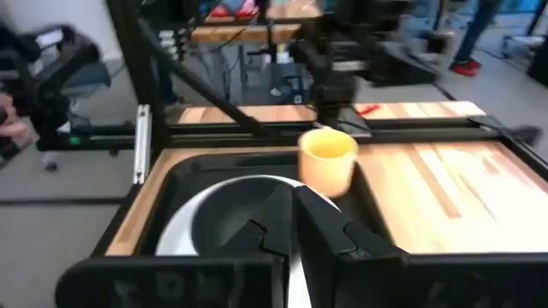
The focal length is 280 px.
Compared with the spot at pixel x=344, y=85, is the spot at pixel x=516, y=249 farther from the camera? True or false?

false

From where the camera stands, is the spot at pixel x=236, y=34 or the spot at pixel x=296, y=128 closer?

spot at pixel x=296, y=128

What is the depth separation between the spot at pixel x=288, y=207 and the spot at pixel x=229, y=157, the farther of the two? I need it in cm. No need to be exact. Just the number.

47

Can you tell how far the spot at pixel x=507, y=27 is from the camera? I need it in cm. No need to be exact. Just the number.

379

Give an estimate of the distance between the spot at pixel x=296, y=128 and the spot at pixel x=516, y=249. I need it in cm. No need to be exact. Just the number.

41

